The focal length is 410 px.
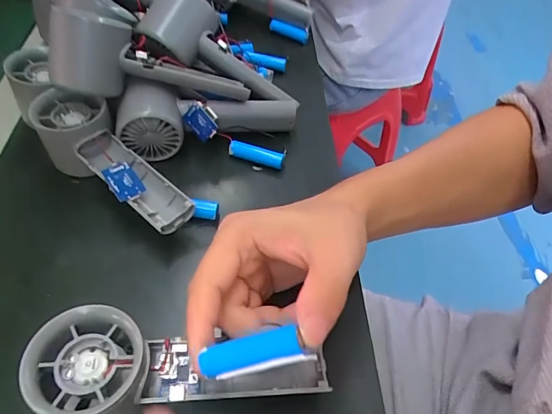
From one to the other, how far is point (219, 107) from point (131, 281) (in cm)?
16.4

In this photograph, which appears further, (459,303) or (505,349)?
(459,303)

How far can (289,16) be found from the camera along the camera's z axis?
1.676 ft

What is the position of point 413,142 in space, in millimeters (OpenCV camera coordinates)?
(516, -241, 1550)

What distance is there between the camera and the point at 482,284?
3.746 feet

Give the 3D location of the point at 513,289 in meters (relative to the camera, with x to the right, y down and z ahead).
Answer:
(0.652, 0.228, 1.137)

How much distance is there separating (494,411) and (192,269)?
10.73 inches

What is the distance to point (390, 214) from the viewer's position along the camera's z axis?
0.299 m

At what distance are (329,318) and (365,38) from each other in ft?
2.120

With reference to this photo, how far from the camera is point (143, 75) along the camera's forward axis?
13.02 inches

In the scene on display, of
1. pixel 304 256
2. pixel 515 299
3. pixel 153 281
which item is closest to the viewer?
pixel 304 256

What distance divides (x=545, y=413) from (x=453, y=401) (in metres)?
0.113

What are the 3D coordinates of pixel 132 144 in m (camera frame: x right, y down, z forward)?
(-0.121, -0.053, 0.350)

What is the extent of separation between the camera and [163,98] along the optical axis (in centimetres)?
34.4

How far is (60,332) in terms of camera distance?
21.8 centimetres

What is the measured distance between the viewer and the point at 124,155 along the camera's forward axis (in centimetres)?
33.5

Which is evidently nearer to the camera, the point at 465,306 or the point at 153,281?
the point at 153,281

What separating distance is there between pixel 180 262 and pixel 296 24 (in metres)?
0.349

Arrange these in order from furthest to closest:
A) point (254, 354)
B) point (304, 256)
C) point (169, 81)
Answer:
point (169, 81)
point (304, 256)
point (254, 354)

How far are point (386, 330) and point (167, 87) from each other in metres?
0.323

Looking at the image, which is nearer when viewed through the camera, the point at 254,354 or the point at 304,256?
the point at 254,354

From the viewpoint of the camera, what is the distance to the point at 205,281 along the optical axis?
216 mm

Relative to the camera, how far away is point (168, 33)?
1.363 ft
